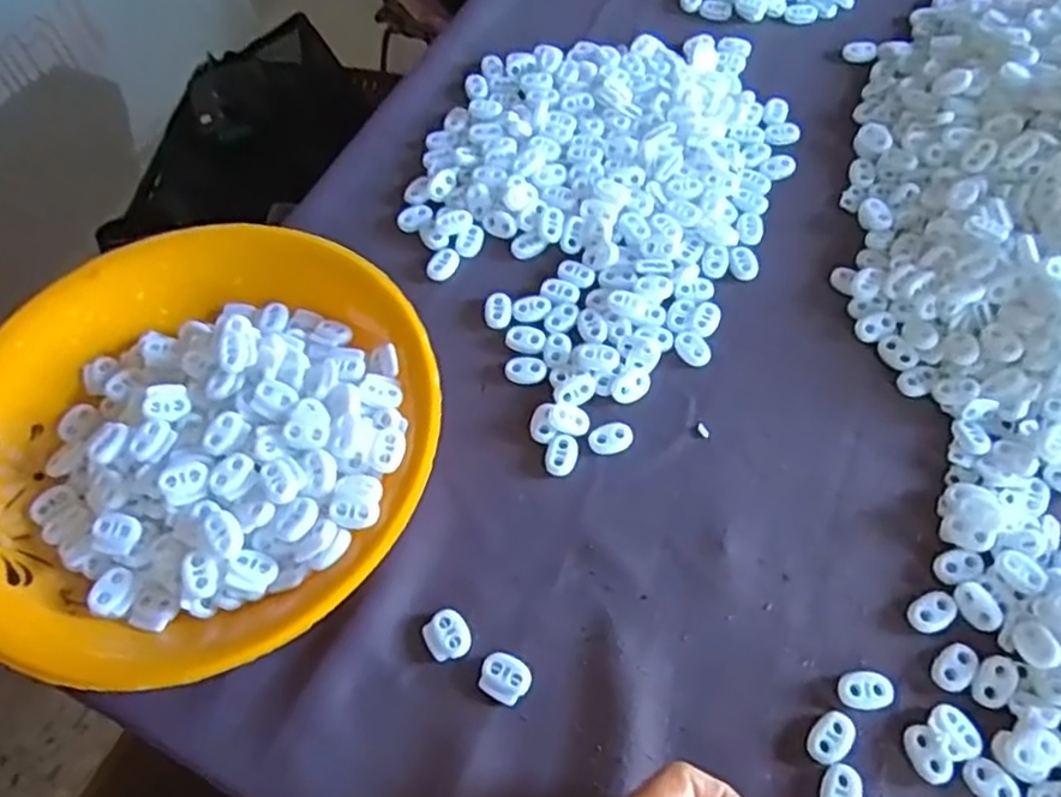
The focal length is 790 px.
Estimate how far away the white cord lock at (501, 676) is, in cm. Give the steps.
Edges: (481, 666), (528, 690)
Real size ≈ 2.4 cm
Apparent size = √((528 − 481)² + (690 − 666)²) = 53 px
Depth = focal length × real size / apparent size = 790 × 2.4 / 53 = 35.8 cm
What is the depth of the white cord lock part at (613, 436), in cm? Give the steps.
Edges: (587, 438), (633, 438)
Real size ≈ 2.4 cm
Apparent size = 633 − 587 = 46 px
Depth = focal length × real size / apparent size = 790 × 2.4 / 46 = 41.2 cm
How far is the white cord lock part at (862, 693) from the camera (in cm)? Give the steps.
Edges: (836, 691), (894, 691)
Real size ≈ 2.5 cm
Apparent size = 894 − 836 = 58 px
Depth = focal length × real size / apparent size = 790 × 2.5 / 58 = 34.1 cm
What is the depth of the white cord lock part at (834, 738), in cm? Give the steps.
Edges: (847, 715), (816, 762)
Real size ≈ 2.4 cm
Apparent size = √((847 − 816)² + (762 − 715)²) = 56 px
Depth = focal length × real size / apparent size = 790 × 2.4 / 56 = 33.9 cm
